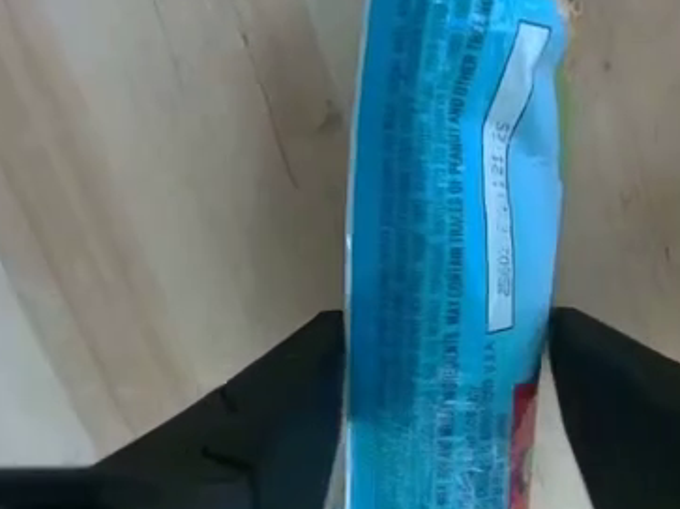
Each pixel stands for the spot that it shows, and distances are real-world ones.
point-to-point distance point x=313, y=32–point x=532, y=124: 42mm
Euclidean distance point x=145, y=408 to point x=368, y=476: 56mm
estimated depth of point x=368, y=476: 88mm
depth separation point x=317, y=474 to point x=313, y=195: 23mm
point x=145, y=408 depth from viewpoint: 125mm
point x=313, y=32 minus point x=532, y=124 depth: 23mm
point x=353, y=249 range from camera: 85mm
